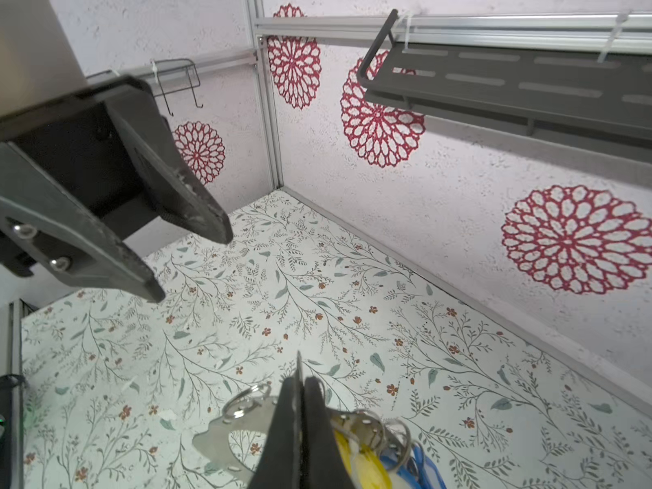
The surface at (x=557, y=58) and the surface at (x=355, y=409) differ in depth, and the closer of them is the surface at (x=557, y=58).
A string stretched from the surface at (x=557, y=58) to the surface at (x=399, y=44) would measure 0.212 m.
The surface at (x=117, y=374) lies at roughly 0.456 m from the camera.
